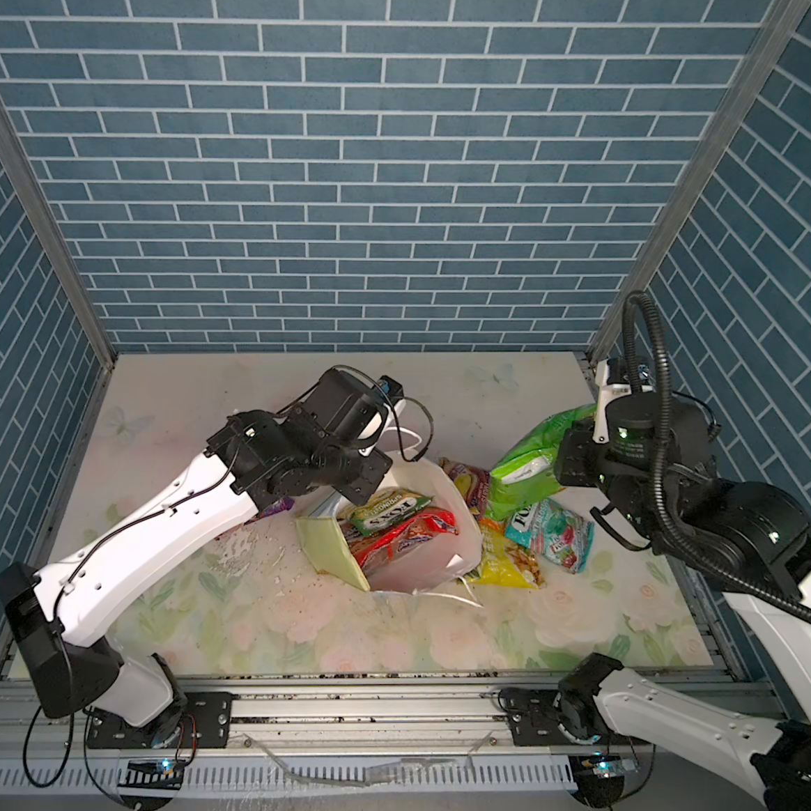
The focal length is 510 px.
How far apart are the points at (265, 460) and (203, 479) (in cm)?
5.6
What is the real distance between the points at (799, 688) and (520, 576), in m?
0.468
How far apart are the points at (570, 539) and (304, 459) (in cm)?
64.5
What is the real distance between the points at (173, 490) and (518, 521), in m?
0.679
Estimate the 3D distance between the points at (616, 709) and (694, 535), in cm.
34.5
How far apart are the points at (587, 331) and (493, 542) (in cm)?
62.7
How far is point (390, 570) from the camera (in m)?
0.844
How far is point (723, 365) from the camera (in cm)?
87.3
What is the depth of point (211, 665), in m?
0.808
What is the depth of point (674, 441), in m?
0.408
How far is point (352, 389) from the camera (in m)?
0.488
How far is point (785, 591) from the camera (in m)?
0.372
